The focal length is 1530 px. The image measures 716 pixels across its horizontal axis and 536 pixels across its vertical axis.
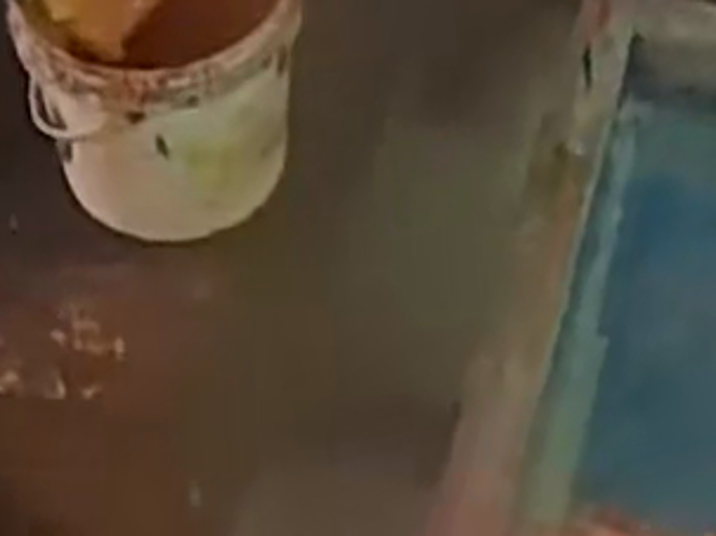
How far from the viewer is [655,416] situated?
0.694 m

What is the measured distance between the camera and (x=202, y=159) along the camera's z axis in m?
0.682

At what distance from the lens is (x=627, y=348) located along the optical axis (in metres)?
0.713

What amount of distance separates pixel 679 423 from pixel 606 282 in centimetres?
7.7

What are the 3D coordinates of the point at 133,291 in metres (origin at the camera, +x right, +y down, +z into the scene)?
(-0.107, 0.011, 0.729)

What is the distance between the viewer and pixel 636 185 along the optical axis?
2.522ft

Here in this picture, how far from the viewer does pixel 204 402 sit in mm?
693

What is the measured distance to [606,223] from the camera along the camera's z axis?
0.751 m

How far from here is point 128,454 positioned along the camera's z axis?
669mm

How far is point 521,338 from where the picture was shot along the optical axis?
67.1 centimetres

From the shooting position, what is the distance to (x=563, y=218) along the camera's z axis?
70.9cm

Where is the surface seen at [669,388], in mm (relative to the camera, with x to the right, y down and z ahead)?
(141, 55, 703)

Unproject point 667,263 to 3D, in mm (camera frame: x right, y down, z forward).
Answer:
(146, -2, 740)

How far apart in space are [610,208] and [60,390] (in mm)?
279
